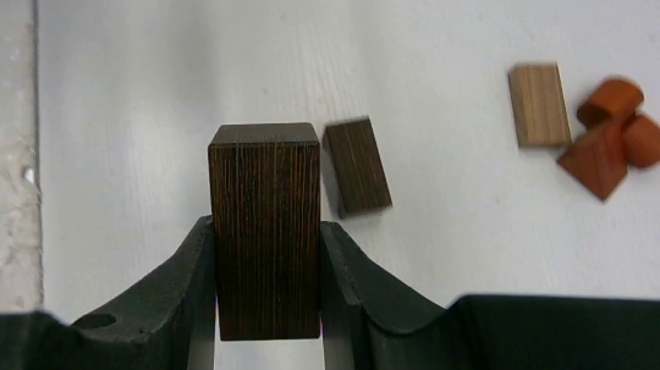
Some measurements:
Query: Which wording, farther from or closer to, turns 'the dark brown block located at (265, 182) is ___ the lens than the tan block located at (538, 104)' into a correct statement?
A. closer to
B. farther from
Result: A
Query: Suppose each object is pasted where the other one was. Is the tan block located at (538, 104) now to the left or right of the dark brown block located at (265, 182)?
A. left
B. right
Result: A
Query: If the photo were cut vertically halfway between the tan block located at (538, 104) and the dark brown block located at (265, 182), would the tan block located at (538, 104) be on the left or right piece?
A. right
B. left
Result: A
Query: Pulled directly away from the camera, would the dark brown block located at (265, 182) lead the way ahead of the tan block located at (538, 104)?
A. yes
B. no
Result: B
